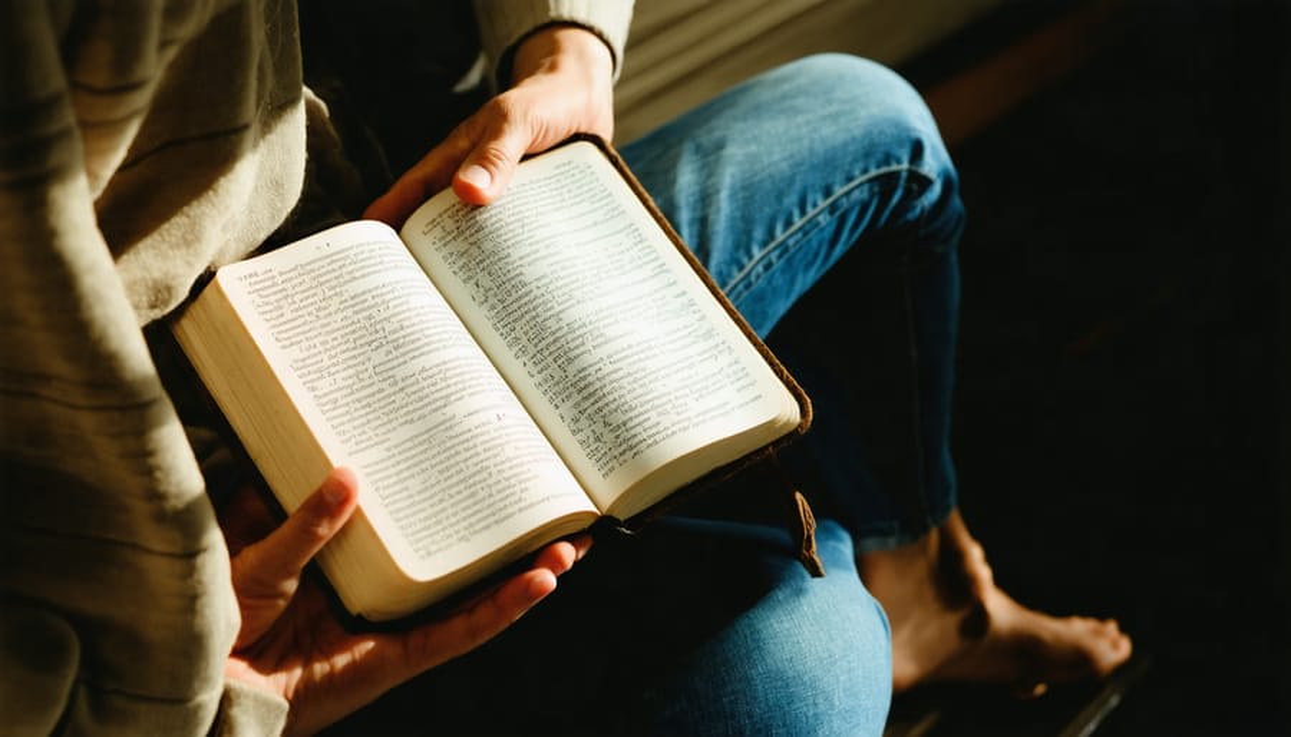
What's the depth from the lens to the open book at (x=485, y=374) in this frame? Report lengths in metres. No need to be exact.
0.62 metres
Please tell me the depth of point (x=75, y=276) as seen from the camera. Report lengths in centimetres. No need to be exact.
49 centimetres
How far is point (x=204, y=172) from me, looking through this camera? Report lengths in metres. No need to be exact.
0.57 metres
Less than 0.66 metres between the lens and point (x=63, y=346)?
Yes
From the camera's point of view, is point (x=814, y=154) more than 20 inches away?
Yes
